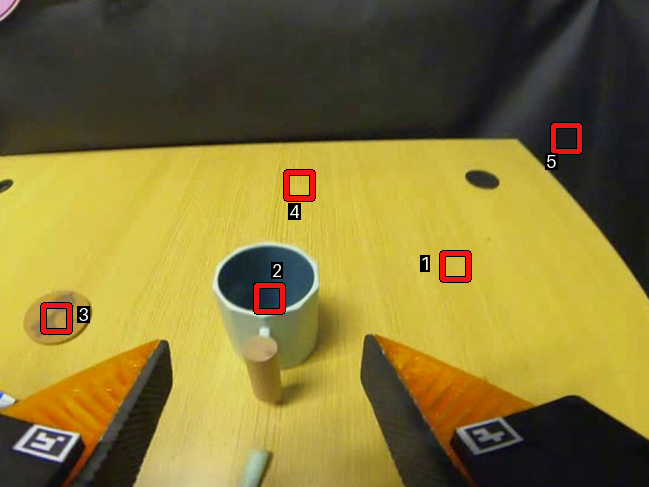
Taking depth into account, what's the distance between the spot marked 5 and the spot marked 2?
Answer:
750 millimetres
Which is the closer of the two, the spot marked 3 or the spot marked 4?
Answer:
the spot marked 3
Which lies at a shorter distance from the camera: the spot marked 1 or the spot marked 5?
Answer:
the spot marked 1
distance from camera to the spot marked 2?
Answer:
346 millimetres
